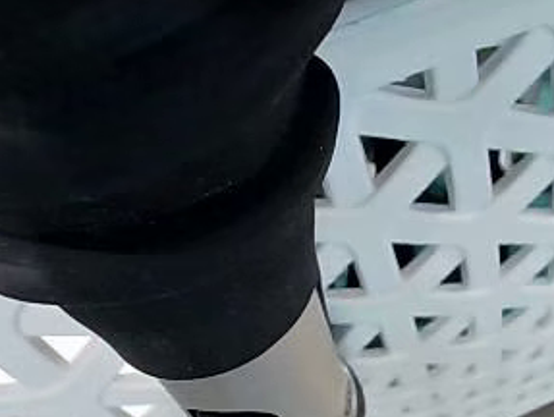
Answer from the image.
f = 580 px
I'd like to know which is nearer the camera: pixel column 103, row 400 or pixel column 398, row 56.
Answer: The closer one is pixel column 398, row 56.
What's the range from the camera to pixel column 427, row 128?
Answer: Somewhere near 8.6 centimeters.
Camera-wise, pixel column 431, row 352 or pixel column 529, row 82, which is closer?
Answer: Going with pixel column 529, row 82.
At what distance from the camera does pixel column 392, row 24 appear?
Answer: Estimated at 7.8 centimeters.
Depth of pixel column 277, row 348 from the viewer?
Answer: About 8.3 centimeters from the camera.
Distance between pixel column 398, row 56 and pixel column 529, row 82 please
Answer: Looks like 2.3 centimeters.
